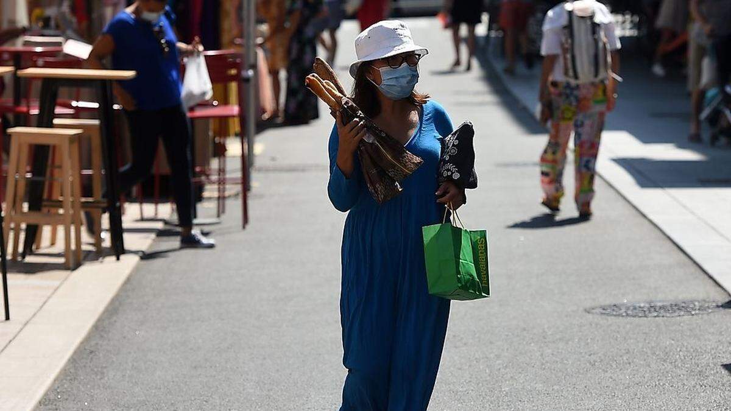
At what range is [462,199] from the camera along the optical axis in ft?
30.1

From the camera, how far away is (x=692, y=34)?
32.3m

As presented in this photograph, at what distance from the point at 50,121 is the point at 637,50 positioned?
37125 mm

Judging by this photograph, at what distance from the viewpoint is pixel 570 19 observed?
786 inches

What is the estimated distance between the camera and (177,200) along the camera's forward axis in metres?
19.0

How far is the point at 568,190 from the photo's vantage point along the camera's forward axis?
77.6ft

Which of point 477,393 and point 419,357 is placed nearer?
point 419,357

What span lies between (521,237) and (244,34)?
5.93 meters

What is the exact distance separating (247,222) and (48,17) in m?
6.74

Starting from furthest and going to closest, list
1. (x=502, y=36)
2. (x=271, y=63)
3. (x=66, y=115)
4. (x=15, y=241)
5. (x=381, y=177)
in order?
(x=502, y=36), (x=271, y=63), (x=66, y=115), (x=15, y=241), (x=381, y=177)

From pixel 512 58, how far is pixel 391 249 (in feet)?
120

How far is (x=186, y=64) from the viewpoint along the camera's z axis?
19578 millimetres

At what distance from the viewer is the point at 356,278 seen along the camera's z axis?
30.4 ft

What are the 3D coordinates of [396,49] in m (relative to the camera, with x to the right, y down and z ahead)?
(0.10, -0.52, 9.02)

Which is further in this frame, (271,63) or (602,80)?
(271,63)

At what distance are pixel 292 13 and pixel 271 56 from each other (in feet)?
2.98

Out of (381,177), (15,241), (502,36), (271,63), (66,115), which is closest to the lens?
(381,177)

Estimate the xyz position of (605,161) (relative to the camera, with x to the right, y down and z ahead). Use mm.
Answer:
(2345, -429, 26687)

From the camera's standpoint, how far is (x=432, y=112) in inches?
374

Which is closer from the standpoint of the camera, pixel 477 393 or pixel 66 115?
pixel 477 393

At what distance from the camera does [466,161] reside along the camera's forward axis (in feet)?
29.7

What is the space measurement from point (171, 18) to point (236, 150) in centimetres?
1087

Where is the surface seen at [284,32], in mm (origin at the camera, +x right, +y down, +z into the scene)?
(-991, -2124, 33500)
